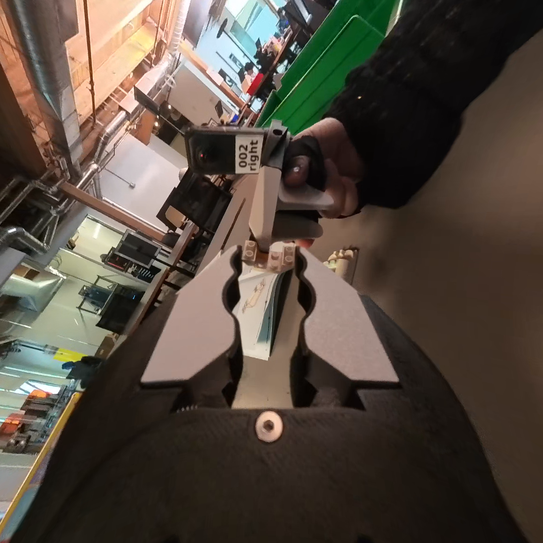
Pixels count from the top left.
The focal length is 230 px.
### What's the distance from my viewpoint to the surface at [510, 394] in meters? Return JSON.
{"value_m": 0.107}

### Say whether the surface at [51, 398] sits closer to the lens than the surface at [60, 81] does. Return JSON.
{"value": false}

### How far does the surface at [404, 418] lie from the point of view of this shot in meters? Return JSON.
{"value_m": 0.055}

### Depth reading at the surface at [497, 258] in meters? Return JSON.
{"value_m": 0.135}

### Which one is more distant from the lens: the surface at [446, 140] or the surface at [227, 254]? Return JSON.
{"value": "surface at [446, 140]"}

